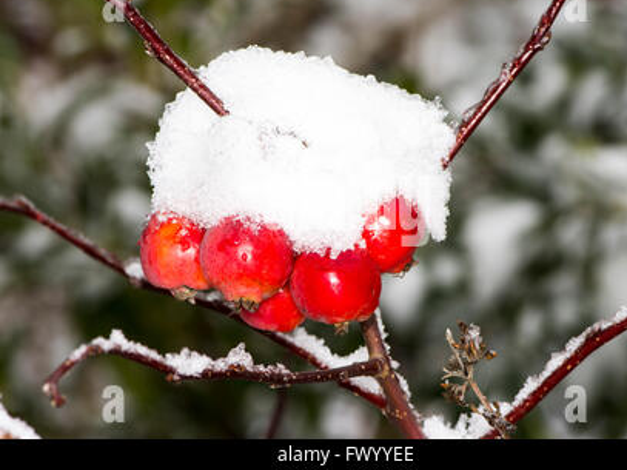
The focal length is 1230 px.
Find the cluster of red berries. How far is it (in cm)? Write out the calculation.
Position in the image: (276, 265)
Edges: (144, 265), (409, 265)
Apparent size = 409 - 144 = 265 px
Physical size ≈ 3.5 cm
Distance = focal length * physical size / apparent size = 1230 * 3.5 / 265 = 16.2 cm
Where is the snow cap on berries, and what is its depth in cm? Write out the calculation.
Position in the image: (299, 148)
Edges: (154, 142), (444, 154)
Apparent size = sqrt((444 - 154)^2 + (154 - 142)^2) = 290 px
Physical size ≈ 3.9 cm
Distance = focal length * physical size / apparent size = 1230 * 3.9 / 290 = 16.5 cm
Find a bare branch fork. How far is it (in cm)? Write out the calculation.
Position in the image: (201, 367)
Edges: (65, 361), (379, 370)
Apparent size = sqrt((379 - 65)^2 + (370 - 361)^2) = 314 px
Physical size ≈ 4.0 cm
Distance = focal length * physical size / apparent size = 1230 * 4.0 / 314 = 15.7 cm
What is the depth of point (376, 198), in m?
0.164
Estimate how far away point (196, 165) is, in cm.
17.0
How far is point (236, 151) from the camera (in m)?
0.161
